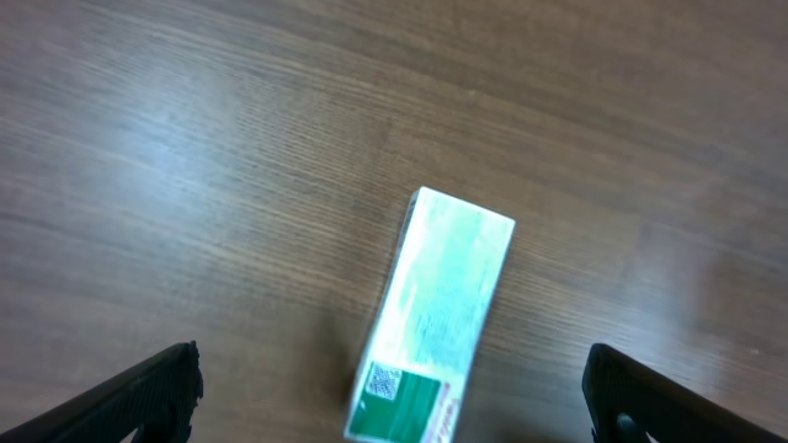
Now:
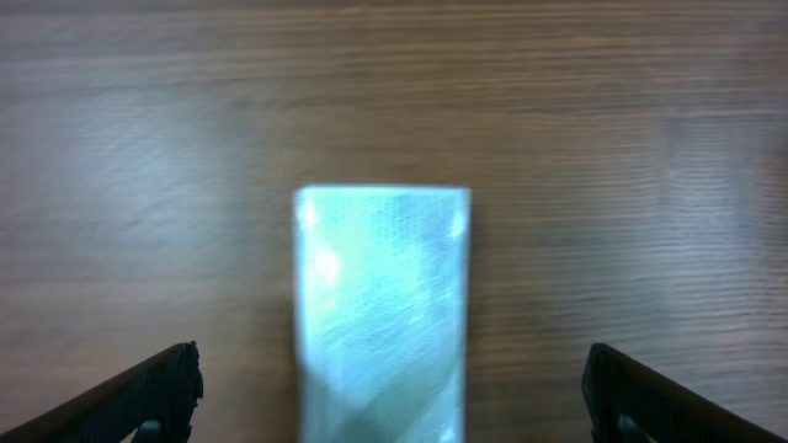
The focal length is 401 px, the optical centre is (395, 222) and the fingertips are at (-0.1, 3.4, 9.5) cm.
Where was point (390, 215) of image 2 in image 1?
[469, 222]
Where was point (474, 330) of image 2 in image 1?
[488, 318]
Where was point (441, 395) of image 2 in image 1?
[462, 355]
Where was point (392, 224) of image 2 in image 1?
[468, 228]
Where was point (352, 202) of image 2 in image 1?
[449, 205]
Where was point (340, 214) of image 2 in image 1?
[440, 211]
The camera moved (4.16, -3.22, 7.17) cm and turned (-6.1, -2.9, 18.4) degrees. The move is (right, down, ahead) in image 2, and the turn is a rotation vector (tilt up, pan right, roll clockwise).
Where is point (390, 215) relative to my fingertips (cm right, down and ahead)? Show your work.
Match in image 1: (469, 222)
Lens distortion: small
Without the rotation = (469, 222) rotated by (6.1, 2.9, -18.4) degrees = (480, 152)
Shift in x = 480 − 390 = 90 px
Pixels from centre = 480 − 395 = 85 px
Depth = (focal length × move right − pixels from centre × move ahead) / shift = (401 × 4.16 − 85 × 7.17) / 90 = (1668.16 − 609.45) / 90 = 1058.71 / 90 = 11.8 cm
Right of the camera = (x − centre x) × depth / focal length = (390 − 395) × 11.8 / 401 = -0.1 cm
Down from the camera = (y − centre y) × depth / focal length = (215 − 222) × 11.8 / 401 = -0.2 cm
From the fingertips = (right, down, depth) − fingertips = (-0.1, -0.2, 11.8) − (-0.1, 3.4, 9.5) = (0.0, -3.6, 2.3) cm
Would the fingertips close on that exact spot? no
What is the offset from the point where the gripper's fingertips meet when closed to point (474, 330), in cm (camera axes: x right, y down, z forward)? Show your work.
Match in image 1: (488, 318)
Lens distortion: small
Without the rotation = (488, 318) rotated by (6.1, 2.9, -18.4) degrees = (527, 238)
Shift in y = 238 − 330 = -92 px
Pixels from centre = 238 − 222 = 16 px
Depth = (focal length × move down − pixels from centre × move ahead) / shift = (401 × (-3.22) − 16 × 7.17) / (-92) = (-1291.22 − 114.72) / (-92) = -1405.94 / (-92) = 15.3 cm
Right of the camera = (x − centre x) × depth / focal length = (474 − 395) × 15.3 / 401 = 3.0 cm
Down from the camera = (y − centre y) × depth / focal length = (330 − 222) × 15.3 / 401 = 4.1 cm
From the fingertips = (right, down, depth) − fingertips = (3.0, 4.1, 15.3) − (-0.1, 3.4, 9.5) = (3.1, 0.7, 5.8) cm
Would the fingertips close on that exact spot? no
